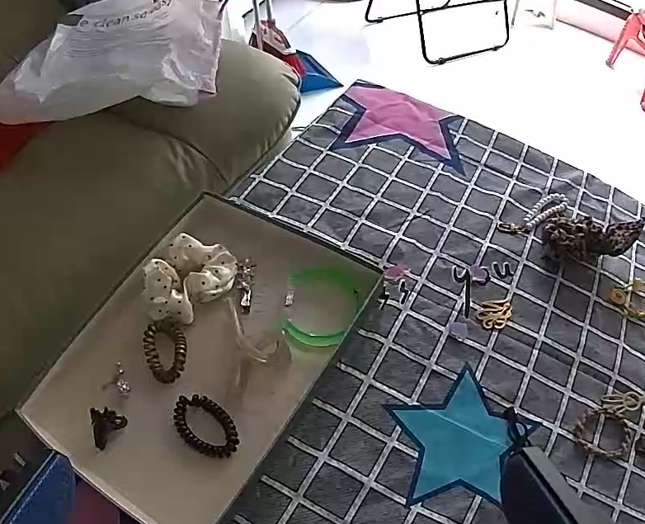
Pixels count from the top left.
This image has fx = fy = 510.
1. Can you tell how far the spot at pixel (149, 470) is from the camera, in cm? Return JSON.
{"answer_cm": 38.0}
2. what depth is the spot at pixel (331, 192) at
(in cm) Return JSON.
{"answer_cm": 56.5}
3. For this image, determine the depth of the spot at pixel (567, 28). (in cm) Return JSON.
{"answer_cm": 203.0}
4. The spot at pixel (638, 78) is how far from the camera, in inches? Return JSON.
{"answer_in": 71.1}
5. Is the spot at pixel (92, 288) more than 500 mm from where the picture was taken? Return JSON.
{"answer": true}
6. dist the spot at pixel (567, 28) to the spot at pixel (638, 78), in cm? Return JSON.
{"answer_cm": 43.0}
